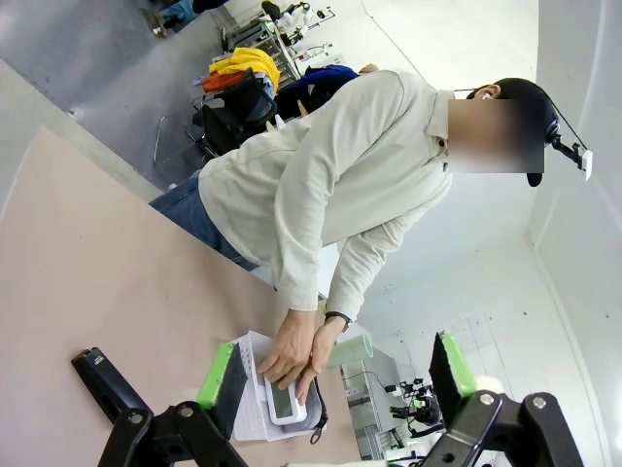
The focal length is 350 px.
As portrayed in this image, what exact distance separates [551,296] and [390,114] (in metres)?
3.03

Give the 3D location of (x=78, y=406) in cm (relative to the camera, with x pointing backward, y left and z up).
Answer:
(-32.8, 29.1, -18.7)

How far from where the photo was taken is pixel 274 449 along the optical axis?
2.227ft

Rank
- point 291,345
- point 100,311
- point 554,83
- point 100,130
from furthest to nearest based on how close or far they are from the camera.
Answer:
point 554,83 > point 100,130 > point 291,345 > point 100,311

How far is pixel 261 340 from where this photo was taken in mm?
698

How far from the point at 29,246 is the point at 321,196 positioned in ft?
1.68

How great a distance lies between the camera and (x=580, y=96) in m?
1.84

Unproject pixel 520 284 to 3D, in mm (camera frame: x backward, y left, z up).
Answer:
(-2938, -1913, -308)

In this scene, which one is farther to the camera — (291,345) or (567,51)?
(567,51)

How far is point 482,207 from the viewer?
2.79m

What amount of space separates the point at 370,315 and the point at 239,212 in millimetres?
2589

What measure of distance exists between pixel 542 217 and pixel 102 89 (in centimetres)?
362.1

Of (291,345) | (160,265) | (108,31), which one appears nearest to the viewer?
(160,265)

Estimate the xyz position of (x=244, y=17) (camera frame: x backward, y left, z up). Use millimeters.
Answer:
(-3406, 854, 2732)

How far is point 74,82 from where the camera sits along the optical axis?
141.0 cm

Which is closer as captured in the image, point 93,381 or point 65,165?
point 93,381

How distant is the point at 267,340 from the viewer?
712mm

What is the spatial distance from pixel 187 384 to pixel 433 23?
11.231ft

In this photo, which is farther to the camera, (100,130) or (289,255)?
(100,130)

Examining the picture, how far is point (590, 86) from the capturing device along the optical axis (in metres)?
1.69

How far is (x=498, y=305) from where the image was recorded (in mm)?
2938

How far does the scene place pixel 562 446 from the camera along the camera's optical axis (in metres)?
0.07

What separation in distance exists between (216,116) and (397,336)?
7.778 feet
